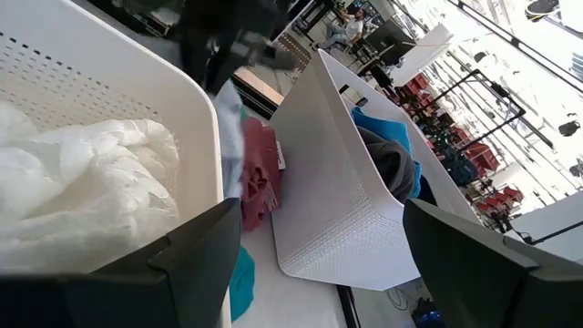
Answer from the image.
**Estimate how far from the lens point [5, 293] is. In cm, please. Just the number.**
3.3

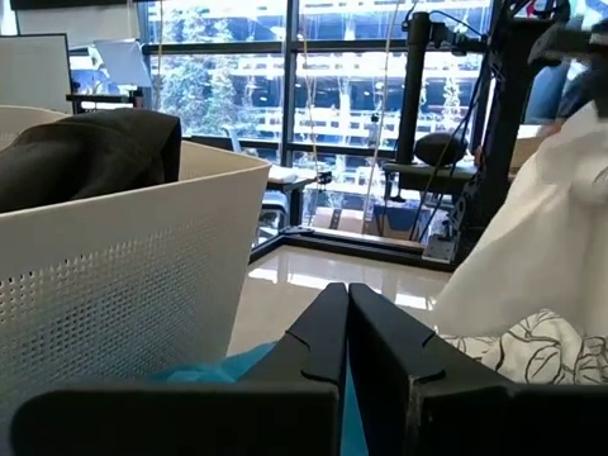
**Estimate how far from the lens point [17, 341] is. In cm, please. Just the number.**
16.9

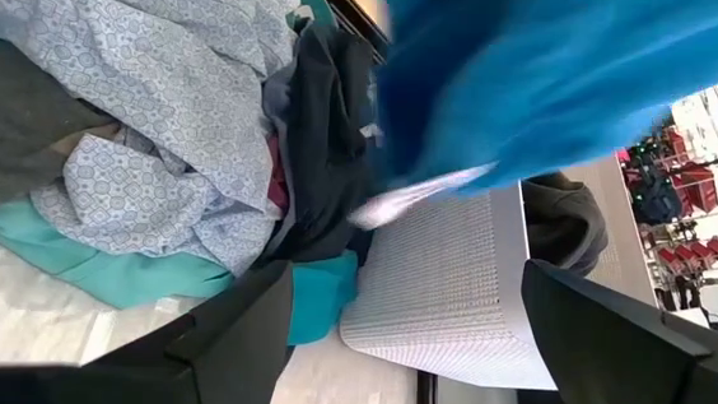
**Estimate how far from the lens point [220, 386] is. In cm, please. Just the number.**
6.6

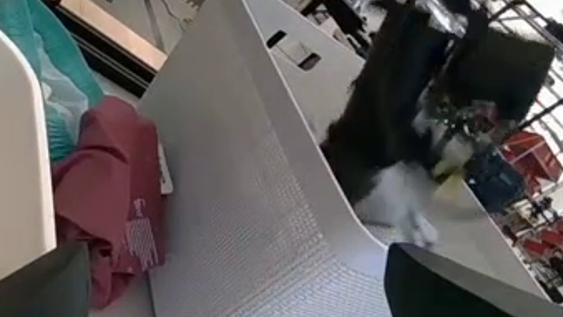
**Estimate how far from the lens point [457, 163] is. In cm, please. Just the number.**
49.1

